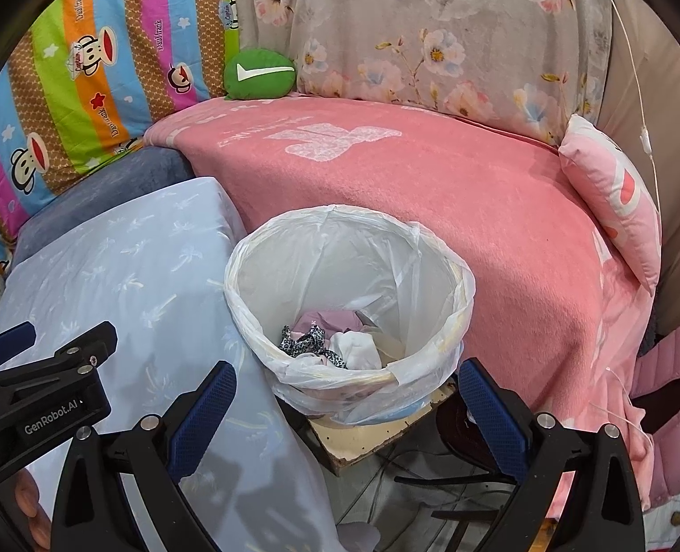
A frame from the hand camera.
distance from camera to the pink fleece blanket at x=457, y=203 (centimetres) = 35
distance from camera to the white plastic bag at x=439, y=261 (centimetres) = 31
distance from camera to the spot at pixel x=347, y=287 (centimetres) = 44
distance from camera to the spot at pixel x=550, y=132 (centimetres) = 58
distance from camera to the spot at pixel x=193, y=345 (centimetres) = 23
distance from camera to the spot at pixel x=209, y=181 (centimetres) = 50
